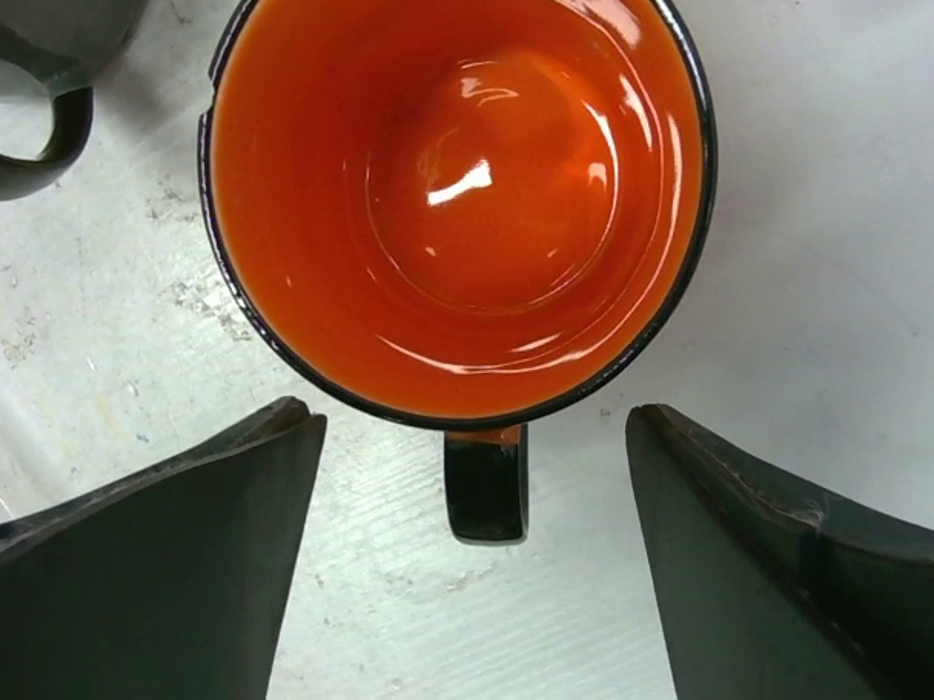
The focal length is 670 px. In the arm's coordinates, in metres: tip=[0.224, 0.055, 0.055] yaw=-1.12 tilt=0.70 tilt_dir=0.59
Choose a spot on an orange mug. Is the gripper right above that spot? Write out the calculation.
Orange mug: pixel (460, 194)
Where the gripper would land: (470, 412)
Offset right in the picture ~ -0.009 m
Offset up in the picture ~ 0.049 m
Picture right, in the arm's axes = (cos(yaw), sin(yaw)) = (cos(-1.12), sin(-1.12)) = (0.436, -0.900)
Picture up, in the arm's axes = (-sin(yaw), cos(yaw)) = (0.900, 0.436)
Move = offset right * picture right + offset up * picture up = -0.009 * (0.436, -0.900) + 0.049 * (0.900, 0.436) = (0.040, 0.029) m
Goal = tip + move = (0.224, 0.055) + (0.040, 0.029) = (0.264, 0.084) m
Length of the move = sqrt(0.040**2 + 0.029**2) = 0.049 m
Lined up (within 0.02 m)? 0.049 >= 0.02, so no
